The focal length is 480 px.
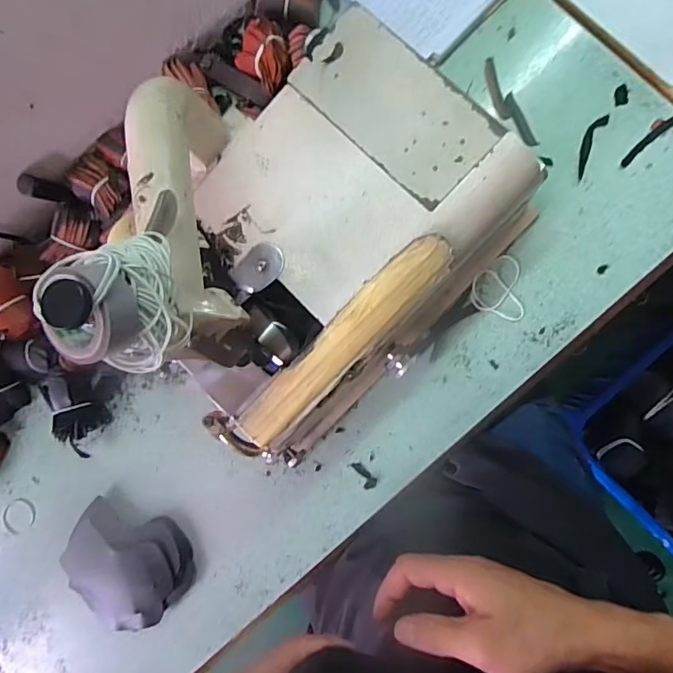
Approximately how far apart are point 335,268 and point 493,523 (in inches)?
12.58

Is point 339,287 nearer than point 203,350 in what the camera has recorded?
No

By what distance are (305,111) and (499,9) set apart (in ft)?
0.928

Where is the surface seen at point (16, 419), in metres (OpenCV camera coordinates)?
(-0.404, 0.105, 0.612)

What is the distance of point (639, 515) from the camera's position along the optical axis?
915 millimetres

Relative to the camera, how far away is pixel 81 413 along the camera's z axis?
1.930ft

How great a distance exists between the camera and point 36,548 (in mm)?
609

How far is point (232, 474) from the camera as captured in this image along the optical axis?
57.8cm

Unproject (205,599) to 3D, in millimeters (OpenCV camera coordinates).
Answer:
(-156, 312, 575)

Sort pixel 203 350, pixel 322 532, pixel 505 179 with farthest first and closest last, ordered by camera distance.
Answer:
pixel 322 532 → pixel 505 179 → pixel 203 350

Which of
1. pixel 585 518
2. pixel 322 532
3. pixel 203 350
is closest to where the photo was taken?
pixel 203 350

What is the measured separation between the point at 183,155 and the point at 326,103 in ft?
0.474

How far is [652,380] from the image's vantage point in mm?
924

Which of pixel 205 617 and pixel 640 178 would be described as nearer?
pixel 640 178

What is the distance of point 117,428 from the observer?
606 millimetres

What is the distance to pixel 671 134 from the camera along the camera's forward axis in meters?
0.497

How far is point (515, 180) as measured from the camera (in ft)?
1.325

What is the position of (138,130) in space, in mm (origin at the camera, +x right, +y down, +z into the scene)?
(-136, -142, 334)

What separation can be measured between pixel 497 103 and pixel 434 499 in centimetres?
44.2

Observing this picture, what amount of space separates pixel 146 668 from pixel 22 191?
57.9 centimetres

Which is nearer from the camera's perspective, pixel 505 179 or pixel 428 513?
pixel 505 179

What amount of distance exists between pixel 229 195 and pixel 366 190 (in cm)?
12.4

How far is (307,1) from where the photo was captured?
55.1cm
